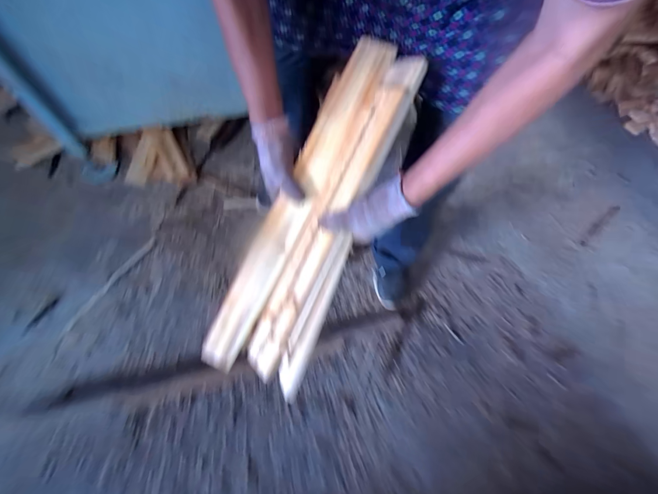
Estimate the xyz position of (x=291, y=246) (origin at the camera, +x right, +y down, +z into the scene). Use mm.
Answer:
(-65, -1, 493)

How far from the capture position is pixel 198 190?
40.03 inches

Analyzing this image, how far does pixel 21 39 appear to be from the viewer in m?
0.614

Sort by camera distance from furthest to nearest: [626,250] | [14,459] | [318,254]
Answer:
[626,250]
[14,459]
[318,254]

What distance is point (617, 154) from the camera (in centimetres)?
122.3

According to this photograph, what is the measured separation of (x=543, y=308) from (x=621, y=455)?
37.6cm

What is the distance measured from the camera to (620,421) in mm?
761

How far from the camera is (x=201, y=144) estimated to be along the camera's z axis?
3.472 ft

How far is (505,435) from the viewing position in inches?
28.55

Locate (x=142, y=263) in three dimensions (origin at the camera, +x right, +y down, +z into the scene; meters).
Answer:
(-0.578, 0.050, 0.893)

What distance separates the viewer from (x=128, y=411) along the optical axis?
70.1 cm

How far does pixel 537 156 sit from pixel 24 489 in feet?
6.242

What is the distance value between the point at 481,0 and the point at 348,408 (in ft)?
2.783

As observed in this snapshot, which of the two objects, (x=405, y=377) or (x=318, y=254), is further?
(x=405, y=377)

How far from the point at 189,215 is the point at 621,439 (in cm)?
137.3

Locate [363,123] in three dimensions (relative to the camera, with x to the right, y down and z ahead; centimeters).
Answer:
(5.4, -19.4, 45.2)

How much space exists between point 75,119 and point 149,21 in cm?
32.8

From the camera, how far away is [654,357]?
33.99 inches

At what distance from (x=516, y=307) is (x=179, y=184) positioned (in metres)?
1.180

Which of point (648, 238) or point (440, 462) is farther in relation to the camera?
point (648, 238)

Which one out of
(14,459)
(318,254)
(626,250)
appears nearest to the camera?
(318,254)

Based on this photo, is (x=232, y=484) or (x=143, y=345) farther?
(x=143, y=345)

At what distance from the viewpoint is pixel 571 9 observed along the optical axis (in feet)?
0.798
